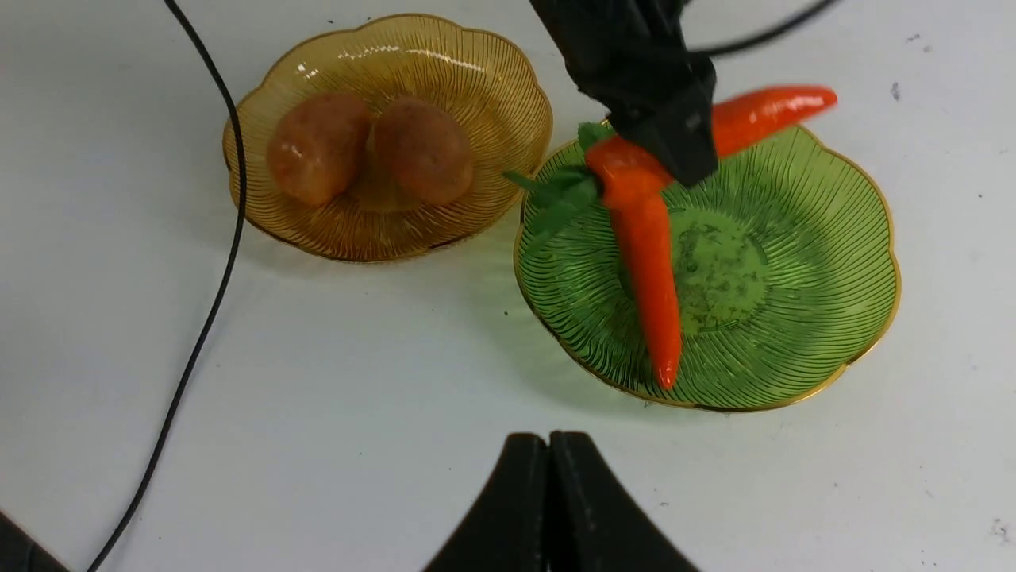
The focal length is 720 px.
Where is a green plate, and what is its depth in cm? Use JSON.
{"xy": [781, 227], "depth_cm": 52.5}
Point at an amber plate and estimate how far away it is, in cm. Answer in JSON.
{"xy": [410, 54], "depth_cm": 61.3}
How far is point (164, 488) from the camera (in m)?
0.461
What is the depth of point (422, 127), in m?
0.509
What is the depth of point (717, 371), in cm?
47.2
